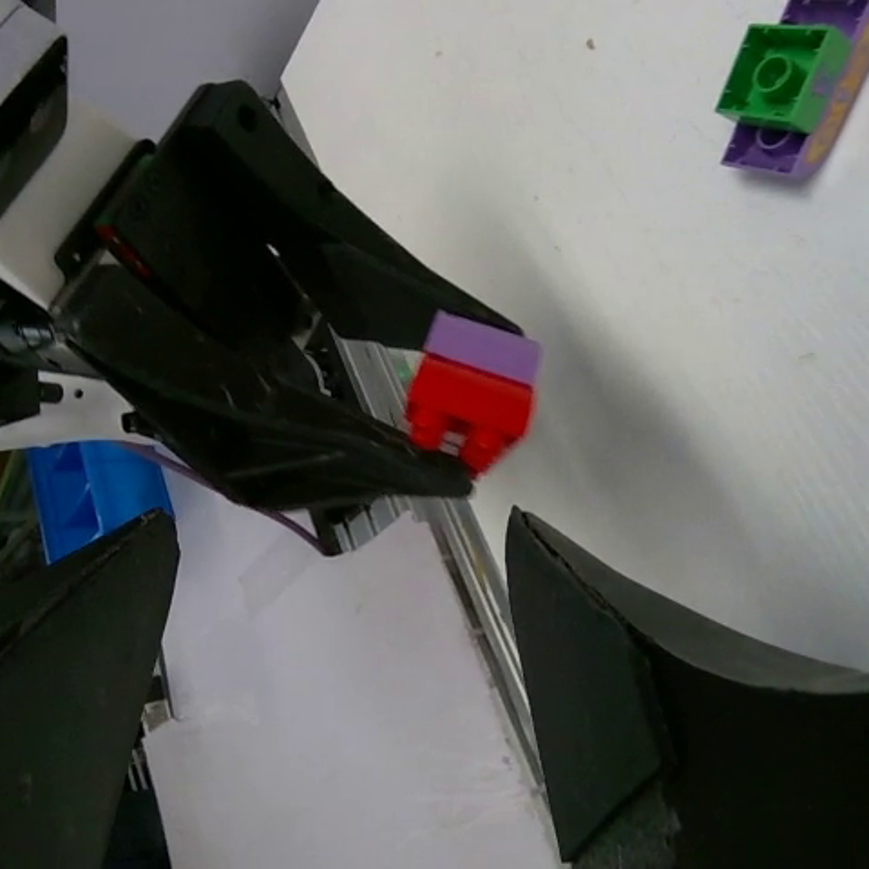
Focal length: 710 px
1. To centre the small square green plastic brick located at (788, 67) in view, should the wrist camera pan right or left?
right
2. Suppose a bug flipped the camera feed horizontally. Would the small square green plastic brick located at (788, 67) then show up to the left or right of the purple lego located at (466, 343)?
left
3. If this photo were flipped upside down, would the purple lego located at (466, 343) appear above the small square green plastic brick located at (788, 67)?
yes
